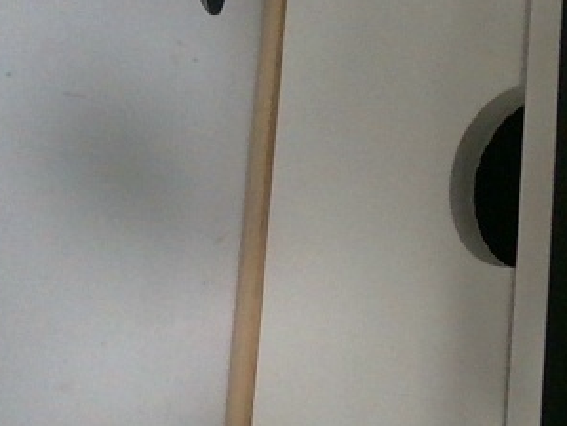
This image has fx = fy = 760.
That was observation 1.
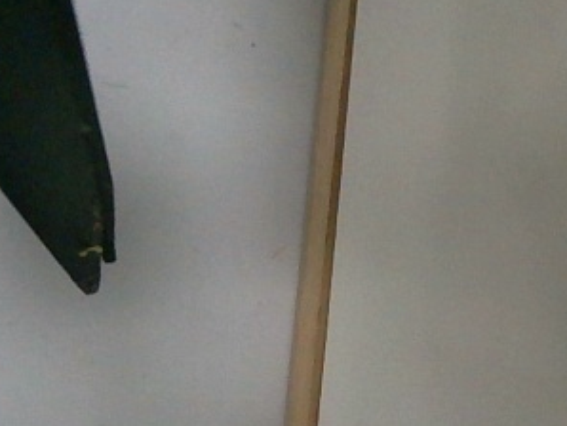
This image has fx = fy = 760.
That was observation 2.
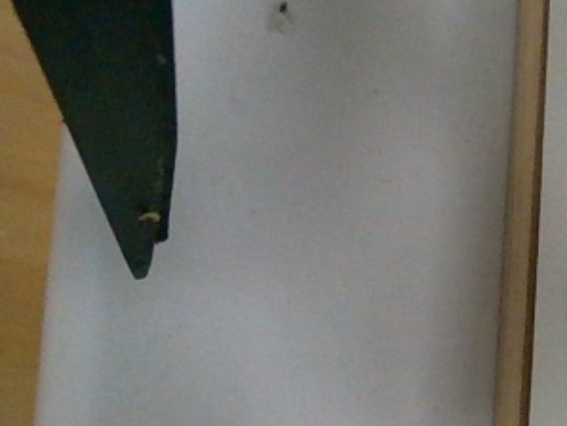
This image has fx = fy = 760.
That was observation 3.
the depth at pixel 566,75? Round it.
It's about 29 cm away.
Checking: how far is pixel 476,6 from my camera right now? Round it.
30 cm or so.
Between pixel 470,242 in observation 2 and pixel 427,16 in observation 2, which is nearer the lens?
Pixel 470,242 in observation 2 is nearer.
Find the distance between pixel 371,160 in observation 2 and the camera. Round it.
About 21 cm from the camera.
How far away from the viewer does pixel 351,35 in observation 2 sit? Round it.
I'd say 24 cm.
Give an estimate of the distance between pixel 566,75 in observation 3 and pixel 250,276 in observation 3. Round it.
Straight line: 15 cm.
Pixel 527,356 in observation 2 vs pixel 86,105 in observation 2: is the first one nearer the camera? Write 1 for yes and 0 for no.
0
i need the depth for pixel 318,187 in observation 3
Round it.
About 25 cm.
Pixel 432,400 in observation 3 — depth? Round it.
It's roughly 26 cm from the lens.
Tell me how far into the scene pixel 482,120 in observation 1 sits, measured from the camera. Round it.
The depth is 18 cm.
